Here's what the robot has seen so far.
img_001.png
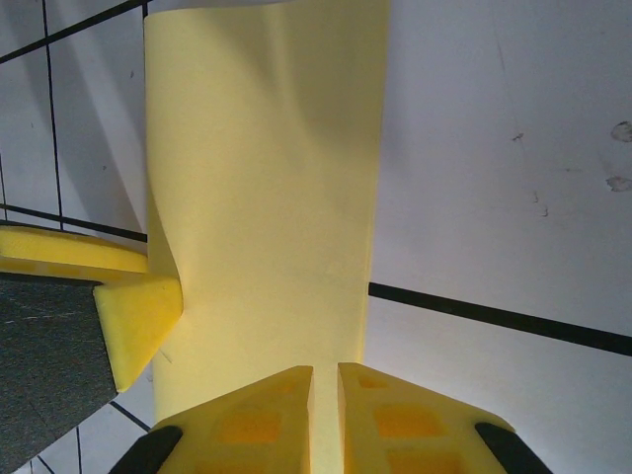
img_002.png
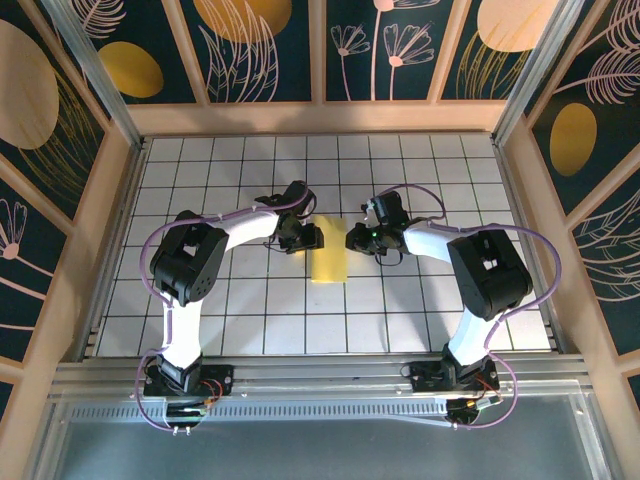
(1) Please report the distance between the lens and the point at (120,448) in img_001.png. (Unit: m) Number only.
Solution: 0.221
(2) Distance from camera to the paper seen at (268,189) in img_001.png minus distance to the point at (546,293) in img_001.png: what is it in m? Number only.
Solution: 0.044
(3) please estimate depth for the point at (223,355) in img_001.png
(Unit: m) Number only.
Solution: 0.151
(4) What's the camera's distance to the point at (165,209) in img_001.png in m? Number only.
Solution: 0.158
